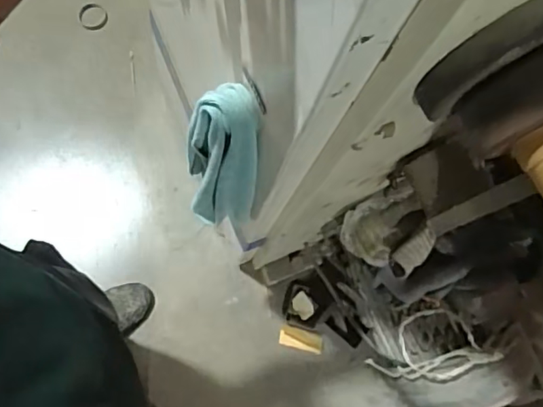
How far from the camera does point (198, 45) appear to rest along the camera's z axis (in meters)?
1.56

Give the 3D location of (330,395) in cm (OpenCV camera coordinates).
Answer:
(13.4, 45.0, 133.3)

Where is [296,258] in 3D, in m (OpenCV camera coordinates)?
(0.057, 0.127, 1.288)

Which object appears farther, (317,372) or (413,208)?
(317,372)

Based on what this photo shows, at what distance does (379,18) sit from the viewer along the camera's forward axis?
0.32 m

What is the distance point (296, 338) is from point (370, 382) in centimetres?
20.3

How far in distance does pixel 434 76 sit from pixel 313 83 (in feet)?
0.28

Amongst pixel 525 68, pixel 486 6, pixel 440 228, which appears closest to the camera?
pixel 486 6

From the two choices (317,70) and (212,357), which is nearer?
(317,70)

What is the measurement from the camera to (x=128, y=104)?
146.2cm

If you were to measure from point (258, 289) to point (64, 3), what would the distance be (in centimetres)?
99.5

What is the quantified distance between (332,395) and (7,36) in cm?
129.0

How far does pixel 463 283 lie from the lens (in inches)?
32.75

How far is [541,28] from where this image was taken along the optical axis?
317mm

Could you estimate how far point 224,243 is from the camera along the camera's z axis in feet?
4.49

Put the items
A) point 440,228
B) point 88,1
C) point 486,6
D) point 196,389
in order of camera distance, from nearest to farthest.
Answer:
point 486,6 → point 440,228 → point 196,389 → point 88,1

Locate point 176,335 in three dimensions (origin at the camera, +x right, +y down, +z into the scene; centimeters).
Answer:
(-23.3, 32.0, 133.1)

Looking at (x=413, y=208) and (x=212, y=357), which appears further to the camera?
(x=212, y=357)

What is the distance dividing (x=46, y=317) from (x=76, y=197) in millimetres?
1126

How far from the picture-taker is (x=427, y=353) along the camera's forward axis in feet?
3.00

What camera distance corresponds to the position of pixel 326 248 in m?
1.29

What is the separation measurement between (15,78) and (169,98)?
45.3 cm

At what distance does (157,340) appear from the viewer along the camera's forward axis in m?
1.32
